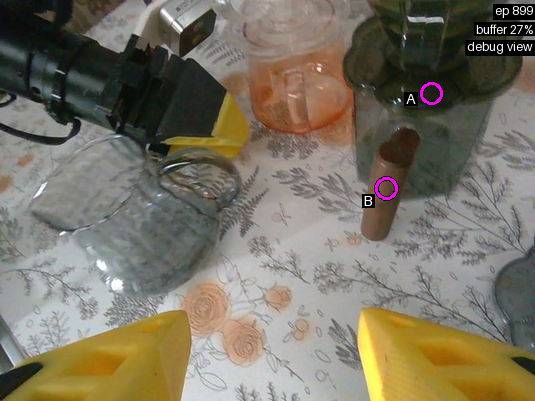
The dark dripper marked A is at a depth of 0.168 metres.
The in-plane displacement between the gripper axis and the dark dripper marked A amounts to 0.083 metres to the right and 0.051 metres up.
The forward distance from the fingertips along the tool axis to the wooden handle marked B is 0.090 metres.
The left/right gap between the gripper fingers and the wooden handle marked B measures 0.062 metres to the right.
